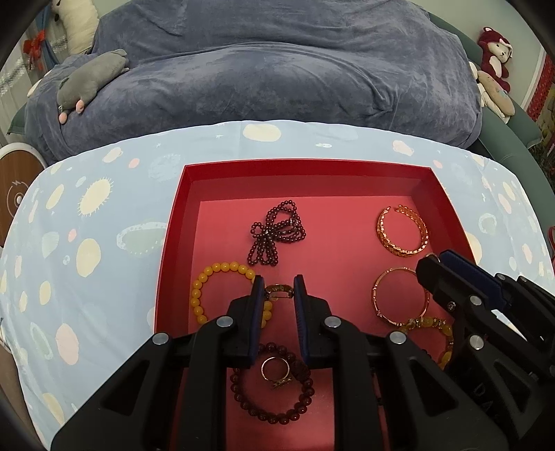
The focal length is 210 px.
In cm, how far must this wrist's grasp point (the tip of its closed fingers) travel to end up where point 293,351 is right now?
5.8

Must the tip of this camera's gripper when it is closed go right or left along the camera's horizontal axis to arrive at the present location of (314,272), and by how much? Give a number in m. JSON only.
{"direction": "right", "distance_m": 0.030}

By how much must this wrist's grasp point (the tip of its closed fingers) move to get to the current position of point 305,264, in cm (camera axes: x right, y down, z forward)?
(2.3, -0.3, 4.1)

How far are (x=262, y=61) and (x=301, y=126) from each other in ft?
1.649

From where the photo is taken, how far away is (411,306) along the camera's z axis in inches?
5.92

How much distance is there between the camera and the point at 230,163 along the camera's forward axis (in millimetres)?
164

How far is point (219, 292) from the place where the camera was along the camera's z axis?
0.156 m

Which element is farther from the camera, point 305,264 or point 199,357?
point 305,264

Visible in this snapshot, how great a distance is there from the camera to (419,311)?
0.485 feet

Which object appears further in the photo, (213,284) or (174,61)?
(174,61)

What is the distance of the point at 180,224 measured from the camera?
0.148 meters

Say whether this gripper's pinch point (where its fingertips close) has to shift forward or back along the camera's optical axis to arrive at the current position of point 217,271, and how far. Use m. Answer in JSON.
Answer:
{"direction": "forward", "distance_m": 0.033}

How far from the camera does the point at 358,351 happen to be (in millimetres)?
59

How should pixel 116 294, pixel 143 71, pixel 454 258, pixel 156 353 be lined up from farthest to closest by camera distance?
pixel 143 71
pixel 116 294
pixel 454 258
pixel 156 353

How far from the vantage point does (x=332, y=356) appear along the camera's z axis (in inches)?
2.52

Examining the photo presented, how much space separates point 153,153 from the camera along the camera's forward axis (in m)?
0.245

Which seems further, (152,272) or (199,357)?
(152,272)

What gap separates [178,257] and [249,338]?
9.5 cm

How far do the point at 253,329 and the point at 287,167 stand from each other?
13.2 centimetres

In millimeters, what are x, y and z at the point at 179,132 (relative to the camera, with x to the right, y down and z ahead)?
(-144, -136, 268)

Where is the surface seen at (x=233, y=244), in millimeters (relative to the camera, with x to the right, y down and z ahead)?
(-38, 16, 177)

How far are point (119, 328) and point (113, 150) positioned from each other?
27.9cm

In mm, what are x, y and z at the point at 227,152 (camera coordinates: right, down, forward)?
(-60, -87, 241)

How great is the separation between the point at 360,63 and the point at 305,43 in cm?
27.2

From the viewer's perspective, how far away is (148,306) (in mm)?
146

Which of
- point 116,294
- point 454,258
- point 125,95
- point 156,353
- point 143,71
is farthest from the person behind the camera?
point 143,71
